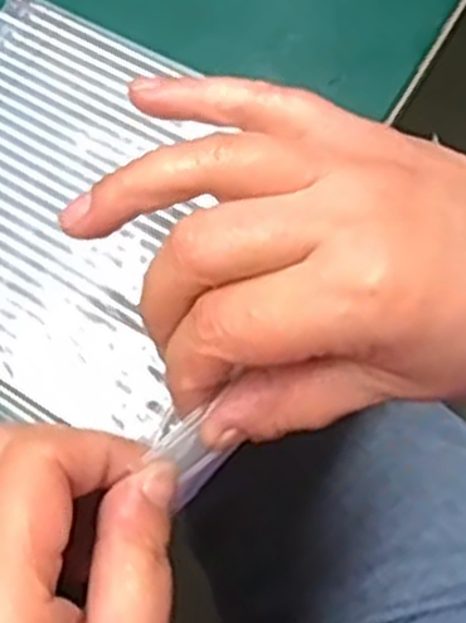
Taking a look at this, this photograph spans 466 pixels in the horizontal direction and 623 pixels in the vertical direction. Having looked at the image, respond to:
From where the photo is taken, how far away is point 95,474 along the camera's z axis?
25.3cm

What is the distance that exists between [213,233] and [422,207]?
0.175 feet

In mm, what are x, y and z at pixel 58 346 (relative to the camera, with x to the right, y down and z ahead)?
(-55, 11, 301)

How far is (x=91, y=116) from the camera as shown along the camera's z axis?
326mm

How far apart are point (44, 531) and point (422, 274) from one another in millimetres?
110

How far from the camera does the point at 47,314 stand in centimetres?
30.3

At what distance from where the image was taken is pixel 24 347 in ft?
0.99

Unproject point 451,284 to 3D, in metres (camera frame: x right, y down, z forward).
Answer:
(0.053, -0.008, 0.242)

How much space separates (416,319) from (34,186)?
0.471 feet

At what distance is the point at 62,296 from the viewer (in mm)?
304

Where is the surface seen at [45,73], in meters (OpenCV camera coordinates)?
(-0.068, -0.086, 0.333)

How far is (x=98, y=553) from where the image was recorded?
0.25 meters

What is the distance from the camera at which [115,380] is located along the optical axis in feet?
0.98

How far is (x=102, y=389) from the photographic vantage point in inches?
11.78

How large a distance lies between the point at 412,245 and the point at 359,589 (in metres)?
0.29

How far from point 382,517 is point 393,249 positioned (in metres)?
0.30

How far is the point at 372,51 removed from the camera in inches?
14.67
